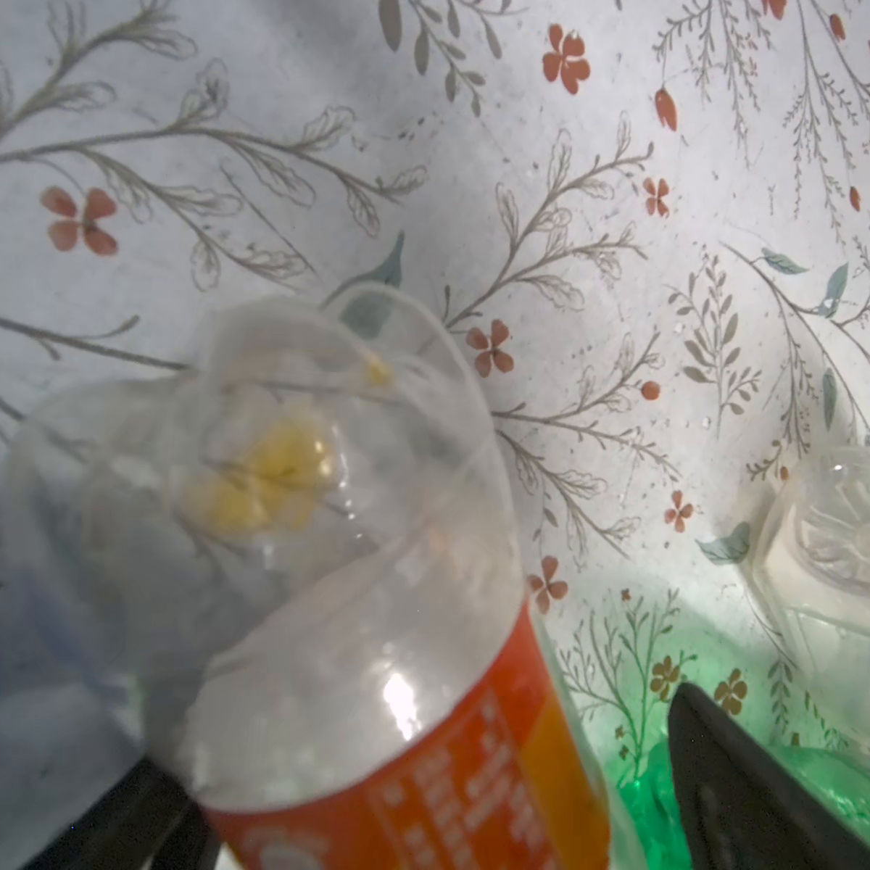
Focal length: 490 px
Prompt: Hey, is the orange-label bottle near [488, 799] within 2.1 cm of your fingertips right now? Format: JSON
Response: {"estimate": false}

